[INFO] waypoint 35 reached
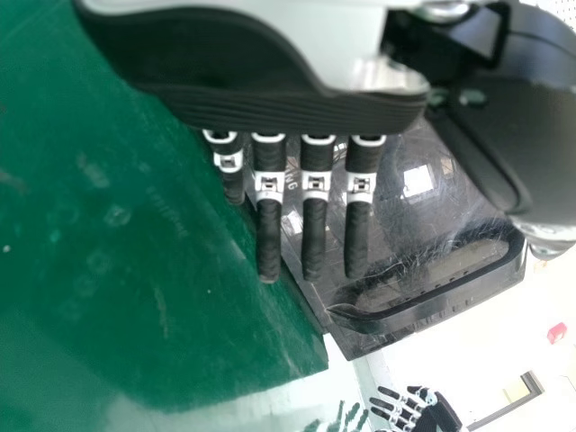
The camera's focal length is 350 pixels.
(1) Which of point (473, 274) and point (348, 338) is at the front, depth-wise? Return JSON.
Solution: {"result": "point (473, 274)"}
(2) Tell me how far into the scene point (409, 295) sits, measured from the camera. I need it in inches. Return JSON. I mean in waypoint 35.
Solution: {"result_in": 11.9}
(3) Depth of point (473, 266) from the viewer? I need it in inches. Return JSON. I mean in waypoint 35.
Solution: {"result_in": 11.7}
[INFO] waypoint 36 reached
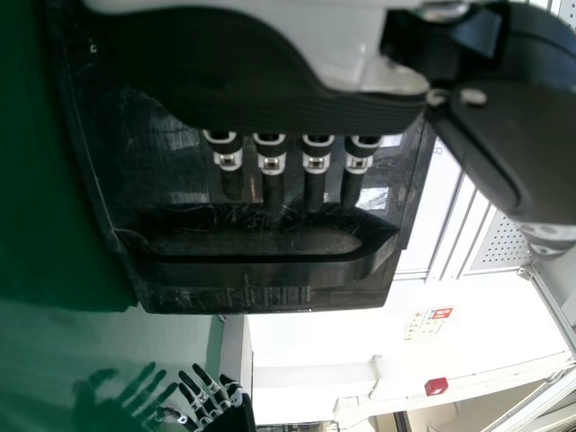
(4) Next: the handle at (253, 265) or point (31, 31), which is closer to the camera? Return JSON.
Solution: {"result": "point (31, 31)"}
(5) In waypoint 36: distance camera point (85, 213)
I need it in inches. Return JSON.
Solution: {"result_in": 9.1}
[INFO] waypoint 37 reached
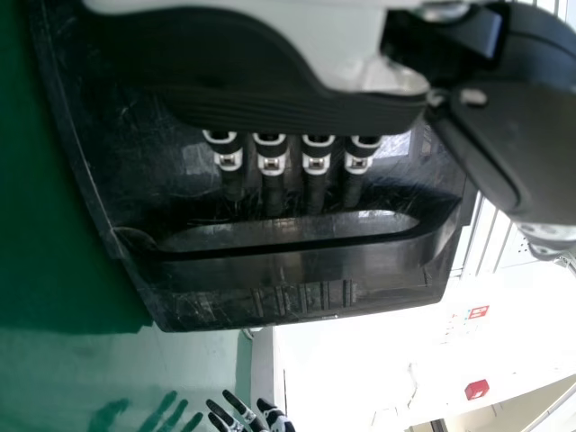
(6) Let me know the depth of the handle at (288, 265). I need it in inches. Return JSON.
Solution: {"result_in": 7.5}
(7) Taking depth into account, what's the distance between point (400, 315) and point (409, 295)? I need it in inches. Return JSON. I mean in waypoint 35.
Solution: {"result_in": 0.8}
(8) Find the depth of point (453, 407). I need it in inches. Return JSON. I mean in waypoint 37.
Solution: {"result_in": 43.8}
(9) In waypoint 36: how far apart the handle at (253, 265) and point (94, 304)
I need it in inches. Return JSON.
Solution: {"result_in": 5.1}
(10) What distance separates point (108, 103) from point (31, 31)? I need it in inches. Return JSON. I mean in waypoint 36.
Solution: {"result_in": 2.6}
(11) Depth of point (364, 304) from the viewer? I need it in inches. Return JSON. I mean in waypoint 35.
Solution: {"result_in": 12.1}
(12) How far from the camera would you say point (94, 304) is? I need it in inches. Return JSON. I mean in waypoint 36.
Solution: {"result_in": 9.3}
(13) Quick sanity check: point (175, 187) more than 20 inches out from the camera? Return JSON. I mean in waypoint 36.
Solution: {"result": false}
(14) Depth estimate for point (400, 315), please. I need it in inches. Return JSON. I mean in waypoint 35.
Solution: {"result_in": 12.0}
